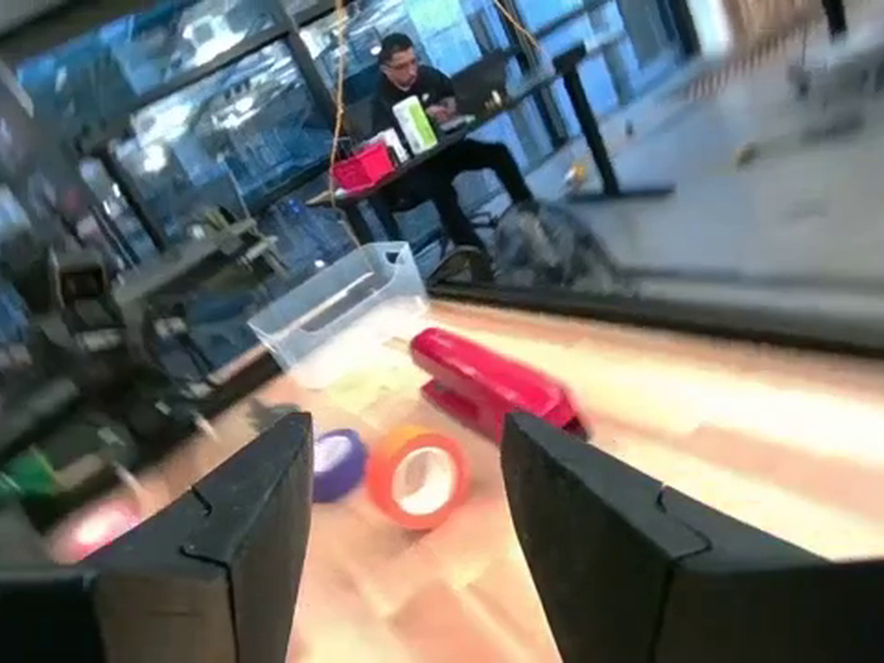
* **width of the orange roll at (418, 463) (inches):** 2.4
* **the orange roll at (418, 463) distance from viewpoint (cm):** 36.8
